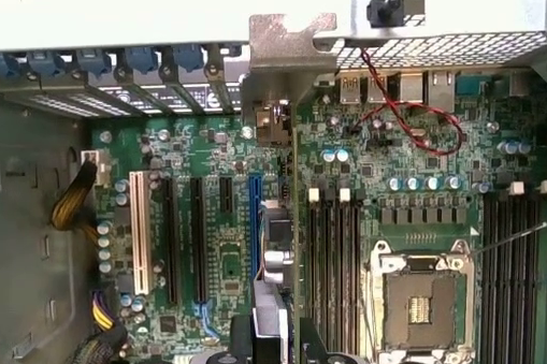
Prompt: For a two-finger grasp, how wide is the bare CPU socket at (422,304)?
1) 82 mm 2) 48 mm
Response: 2)

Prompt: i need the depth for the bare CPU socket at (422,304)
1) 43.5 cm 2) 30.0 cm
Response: 2)

